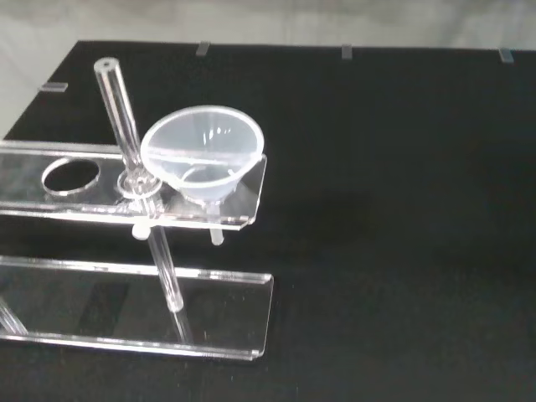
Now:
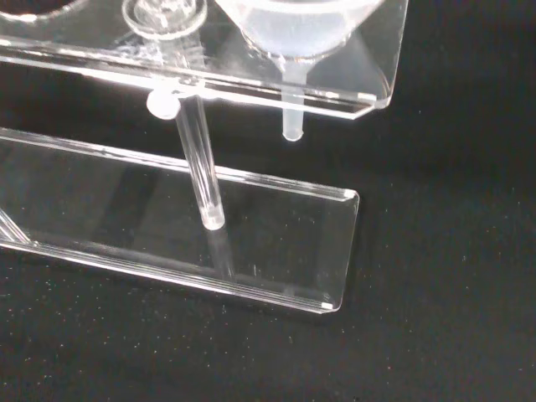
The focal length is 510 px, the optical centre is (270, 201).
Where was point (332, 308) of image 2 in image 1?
[258, 354]
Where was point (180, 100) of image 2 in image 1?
[150, 227]
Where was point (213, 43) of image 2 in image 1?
[167, 197]
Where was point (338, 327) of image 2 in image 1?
[264, 366]
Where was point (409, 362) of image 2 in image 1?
[310, 383]
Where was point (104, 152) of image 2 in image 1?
[94, 266]
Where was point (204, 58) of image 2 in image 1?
[162, 205]
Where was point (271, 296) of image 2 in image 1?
[218, 351]
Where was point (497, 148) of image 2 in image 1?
[364, 238]
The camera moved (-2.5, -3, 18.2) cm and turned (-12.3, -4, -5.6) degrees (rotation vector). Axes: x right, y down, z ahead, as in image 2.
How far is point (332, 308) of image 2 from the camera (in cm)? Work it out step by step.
Match in image 1: (258, 354)
Lens distortion: small
With the camera's turn undone = (258, 354) rotated by (12.3, 4, 5.6) degrees = (284, 240)
Parallax in y = 240 - 308 = -68 px
Pixels from centre = 240 - 201 = 39 px
Depth = (focal length · move down - pixels from centre · move ahead) / parallax = (510 · (-3) - 39 · 18.2) / (-68) = (-1530 - 709.8) / (-68) = -2239.8 / (-68) = 32.9 cm
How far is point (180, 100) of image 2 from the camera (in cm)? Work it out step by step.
Match in image 1: (150, 227)
Lens distortion: small
With the camera's turn undone = (150, 227) rotated by (12.3, 4, 5.6) degrees = (189, 107)
Parallax in x = 189 - 180 = 9 px, too small to triangulate
Depth by eye ≈ 24.7 cm
